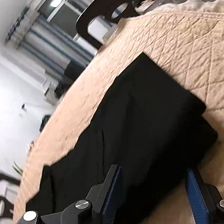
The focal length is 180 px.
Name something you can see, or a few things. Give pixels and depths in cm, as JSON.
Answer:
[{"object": "pants", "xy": [148, 120], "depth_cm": 14.7}]

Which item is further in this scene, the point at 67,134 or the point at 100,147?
the point at 67,134

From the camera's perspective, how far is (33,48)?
3.945 meters

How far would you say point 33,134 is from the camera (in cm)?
247.8

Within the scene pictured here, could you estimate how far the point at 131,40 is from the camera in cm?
43.2

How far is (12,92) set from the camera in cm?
282.6

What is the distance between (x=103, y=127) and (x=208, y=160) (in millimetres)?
134

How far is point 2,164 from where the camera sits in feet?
5.718

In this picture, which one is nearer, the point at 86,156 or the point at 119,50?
the point at 86,156

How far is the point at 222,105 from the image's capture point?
121 millimetres

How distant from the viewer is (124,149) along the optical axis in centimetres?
15.6

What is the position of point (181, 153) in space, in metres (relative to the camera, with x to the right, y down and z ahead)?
(0.046, 0.028, 0.113)

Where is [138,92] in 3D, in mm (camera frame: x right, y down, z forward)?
(27, -20, 185)

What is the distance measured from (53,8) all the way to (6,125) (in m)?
2.937

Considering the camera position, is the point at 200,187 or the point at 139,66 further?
the point at 139,66

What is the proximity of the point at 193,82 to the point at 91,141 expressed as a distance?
0.479ft

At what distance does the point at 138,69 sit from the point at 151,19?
0.221m

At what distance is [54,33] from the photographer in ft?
12.576
